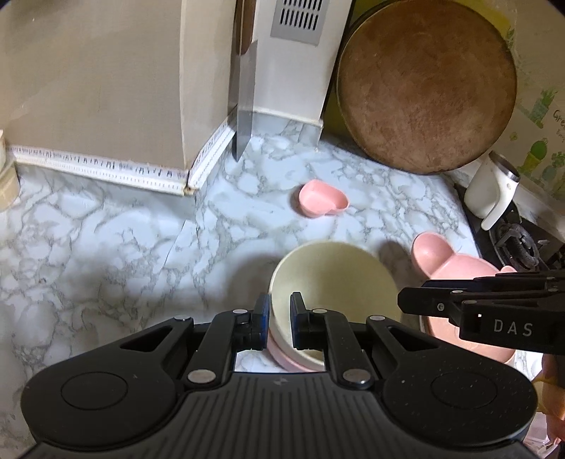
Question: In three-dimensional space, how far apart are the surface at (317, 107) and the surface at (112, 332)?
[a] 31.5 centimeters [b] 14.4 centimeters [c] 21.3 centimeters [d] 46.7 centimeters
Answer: d

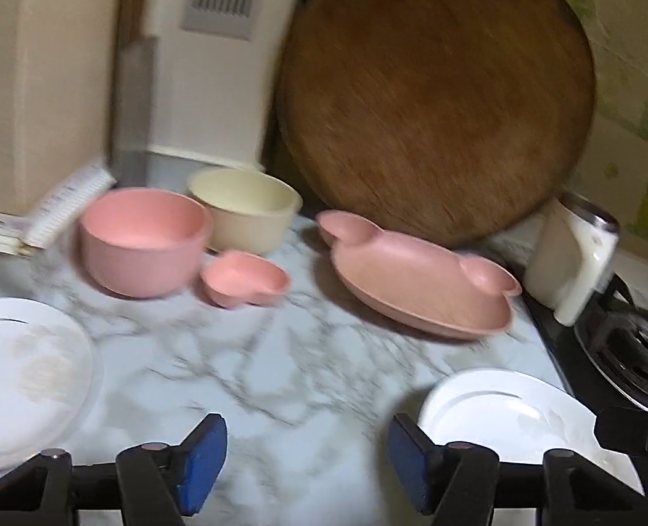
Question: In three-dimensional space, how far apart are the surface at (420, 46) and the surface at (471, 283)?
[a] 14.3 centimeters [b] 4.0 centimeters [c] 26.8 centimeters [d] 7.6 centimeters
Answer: c

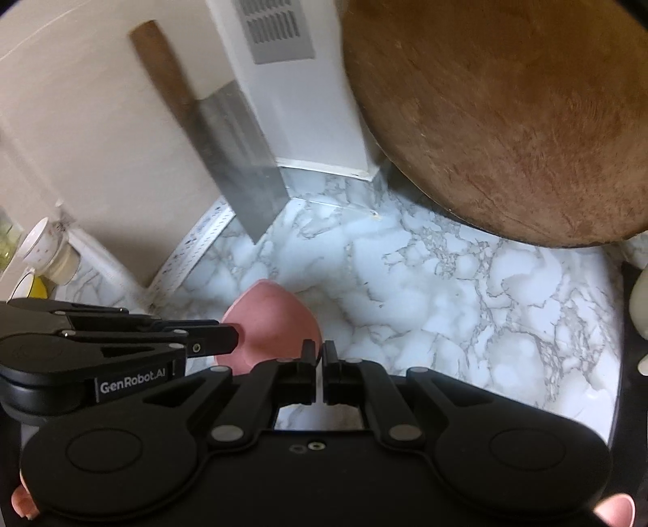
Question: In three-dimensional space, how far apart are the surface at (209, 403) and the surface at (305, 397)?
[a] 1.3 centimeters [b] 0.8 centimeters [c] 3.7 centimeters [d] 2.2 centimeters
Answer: c

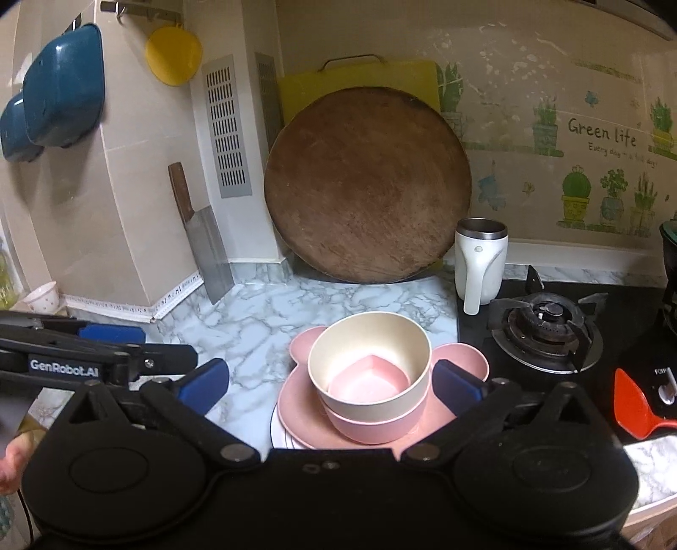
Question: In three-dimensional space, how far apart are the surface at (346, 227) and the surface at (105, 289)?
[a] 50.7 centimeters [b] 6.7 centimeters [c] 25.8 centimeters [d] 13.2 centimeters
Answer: a

